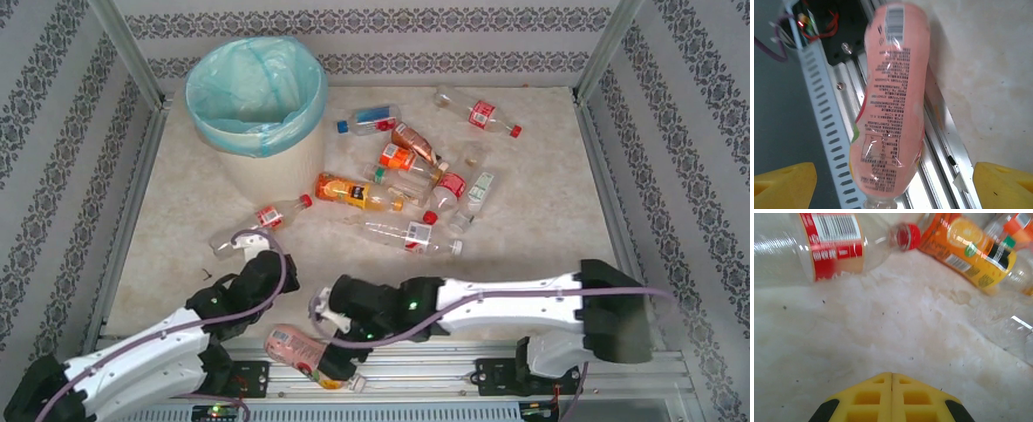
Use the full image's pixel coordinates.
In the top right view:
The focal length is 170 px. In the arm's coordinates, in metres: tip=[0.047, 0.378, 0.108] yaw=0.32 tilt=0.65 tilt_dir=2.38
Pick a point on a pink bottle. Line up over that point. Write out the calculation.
Pink bottle: at (893, 109)
Where the gripper would land: (914, 156)
Gap right in the picture ≈ -0.015 m
Gap up in the picture ≈ 0.039 m
Picture right, in the arm's axes = (cos(yaw), sin(yaw)) = (cos(0.32), sin(0.32)) = (0.949, 0.315)
Picture up, in the arm's axes = (-sin(yaw), cos(yaw)) = (-0.315, 0.949)
Move = gap right · picture right + gap up · picture up = -0.015 · (0.949, 0.315) + 0.039 · (-0.315, 0.949) = (-0.027, 0.032) m
New position = tip + move = (0.047, 0.378) + (-0.027, 0.032) = (0.020, 0.410) m
Length of the move = √((-0.027)² + 0.032²) = 0.042 m
Lined up to begin with (within 0.02 m)? 0.042 ≥ 0.02, so no
